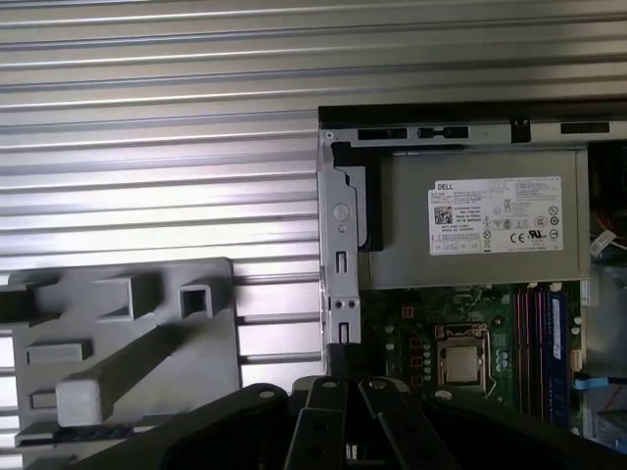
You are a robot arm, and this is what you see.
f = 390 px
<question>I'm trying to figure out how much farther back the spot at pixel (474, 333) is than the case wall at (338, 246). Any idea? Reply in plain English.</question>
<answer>The range offset of the spot at pixel (474, 333) beyond the case wall at (338, 246) is 157 mm.</answer>
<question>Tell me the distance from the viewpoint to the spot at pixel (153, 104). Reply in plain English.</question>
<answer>The depth of the spot at pixel (153, 104) is 373 mm.</answer>
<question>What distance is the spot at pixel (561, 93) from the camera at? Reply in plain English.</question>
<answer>From where the picture was taken, the spot at pixel (561, 93) is about 368 mm away.</answer>
